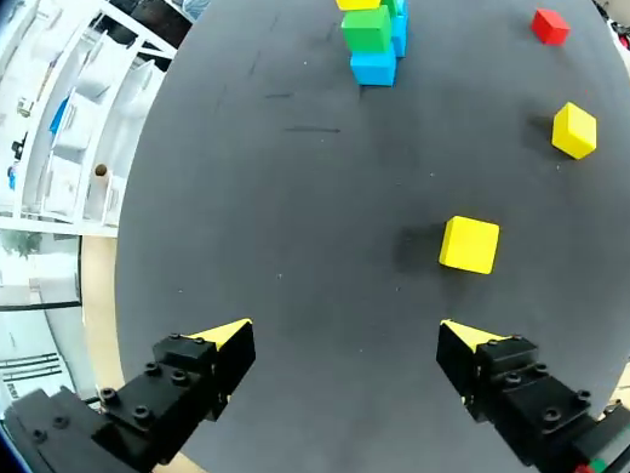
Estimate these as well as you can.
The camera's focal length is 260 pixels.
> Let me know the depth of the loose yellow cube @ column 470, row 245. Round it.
13 centimeters
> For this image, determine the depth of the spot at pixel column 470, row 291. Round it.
15 centimeters
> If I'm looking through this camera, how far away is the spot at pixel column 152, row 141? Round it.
30 centimeters
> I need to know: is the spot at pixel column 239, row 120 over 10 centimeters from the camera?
yes
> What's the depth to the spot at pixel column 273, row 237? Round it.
21 centimeters
